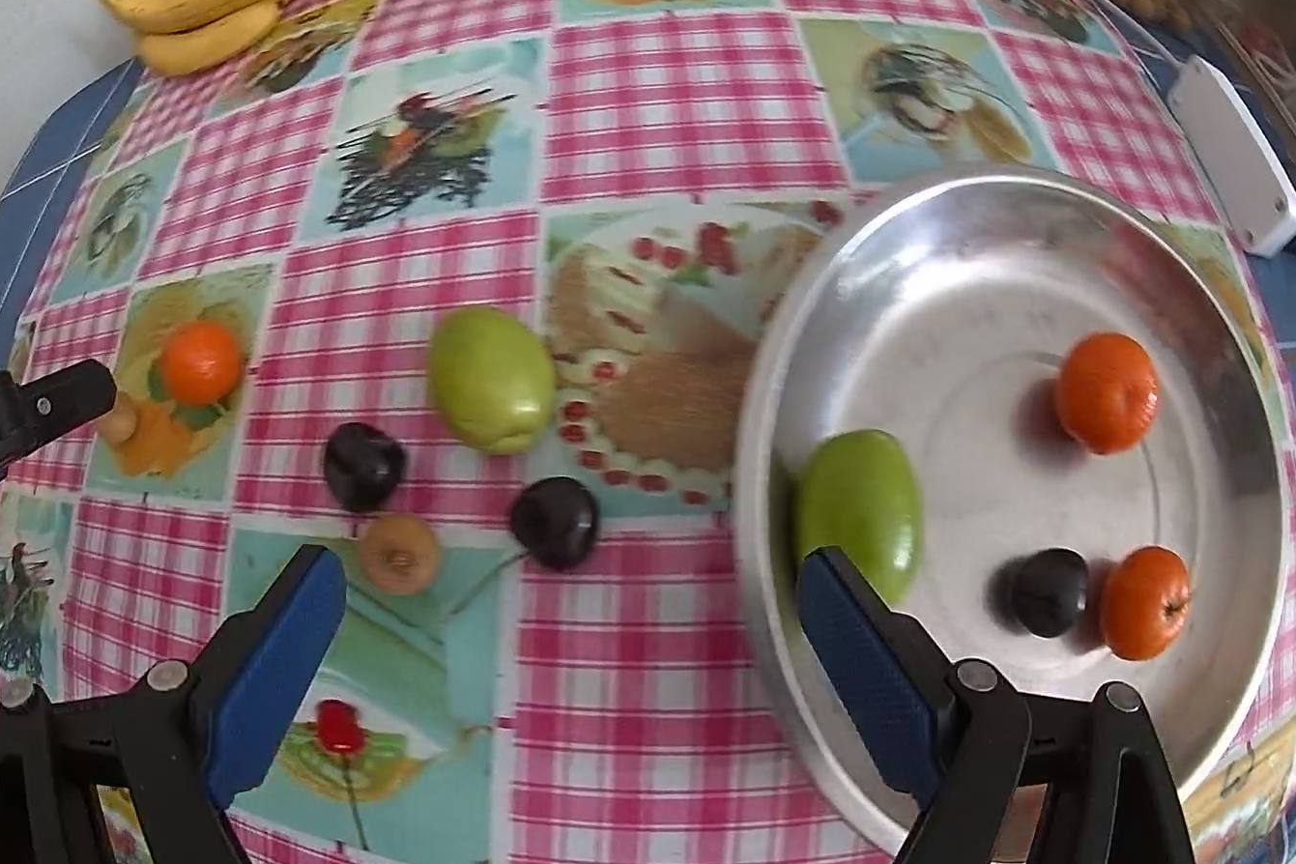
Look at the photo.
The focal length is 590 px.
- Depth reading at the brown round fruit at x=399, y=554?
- 16.3 centimeters
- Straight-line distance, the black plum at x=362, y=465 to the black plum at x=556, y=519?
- 6.4 centimeters
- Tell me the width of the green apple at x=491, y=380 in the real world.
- 3.8 centimeters
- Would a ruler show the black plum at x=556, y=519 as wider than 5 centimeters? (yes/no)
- no
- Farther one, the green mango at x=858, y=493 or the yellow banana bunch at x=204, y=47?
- the yellow banana bunch
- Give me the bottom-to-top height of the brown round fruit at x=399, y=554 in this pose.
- 2.2 centimeters
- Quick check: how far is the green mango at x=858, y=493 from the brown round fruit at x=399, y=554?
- 12.7 centimeters
